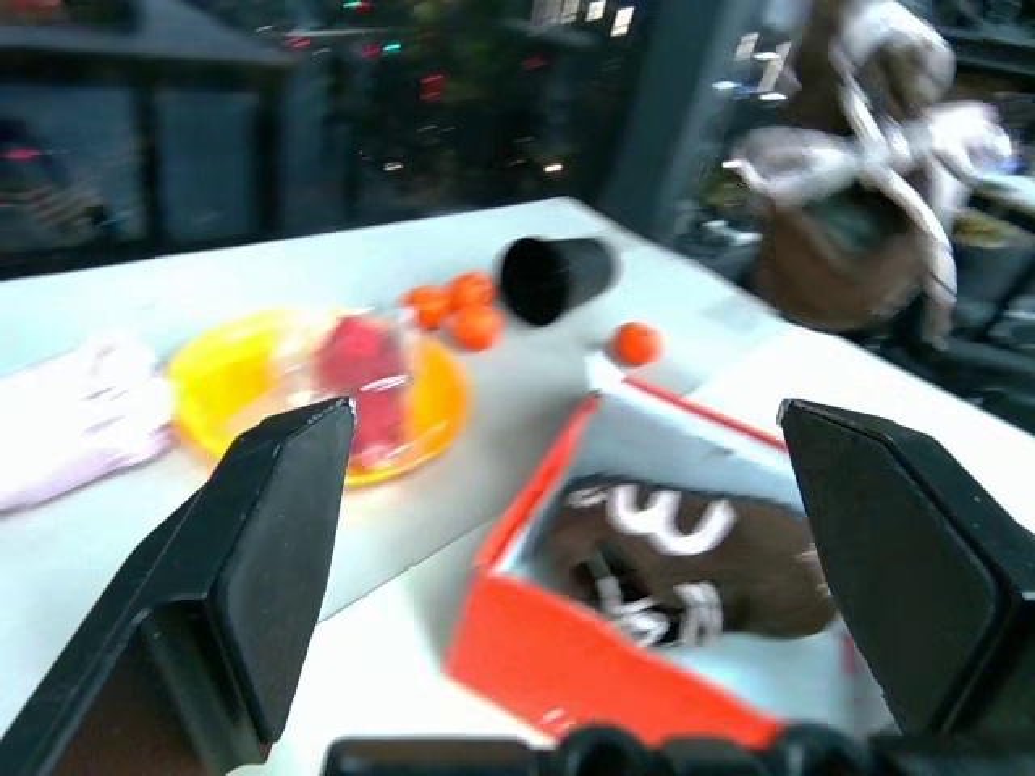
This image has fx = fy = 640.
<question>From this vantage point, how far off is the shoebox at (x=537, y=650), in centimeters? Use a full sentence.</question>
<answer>Relative to the camera, the shoebox at (x=537, y=650) sits at a depth of 25.9 cm.</answer>
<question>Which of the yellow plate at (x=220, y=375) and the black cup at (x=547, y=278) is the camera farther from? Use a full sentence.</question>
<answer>As for the yellow plate at (x=220, y=375) and the black cup at (x=547, y=278), the farther away is the black cup.</answer>
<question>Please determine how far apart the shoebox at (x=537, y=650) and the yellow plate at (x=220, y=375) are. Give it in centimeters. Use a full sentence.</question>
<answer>A string stretched from the shoebox at (x=537, y=650) to the yellow plate at (x=220, y=375) would measure 28.1 cm.</answer>
